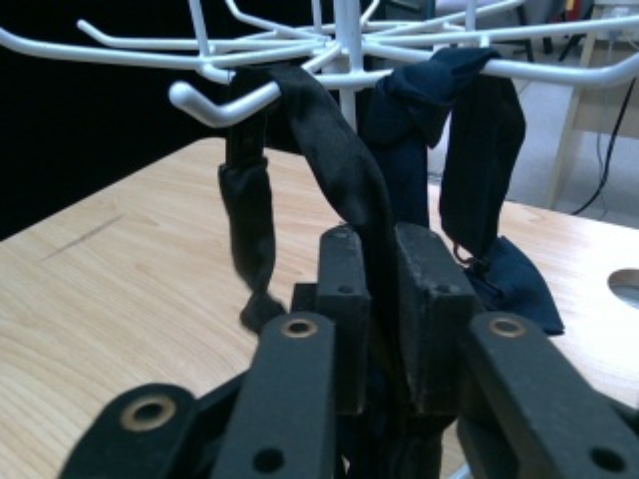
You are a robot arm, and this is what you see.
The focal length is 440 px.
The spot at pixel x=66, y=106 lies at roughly 97.6 centimetres from the camera.
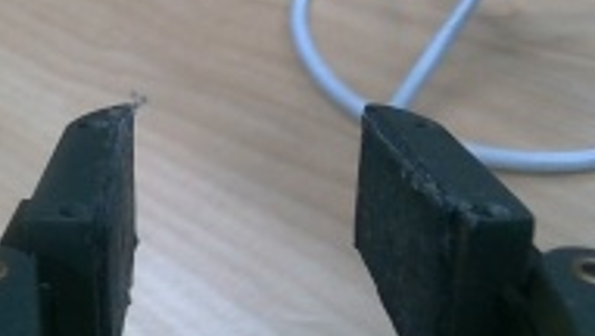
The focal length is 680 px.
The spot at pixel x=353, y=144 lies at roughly 20.6 centimetres from the camera.
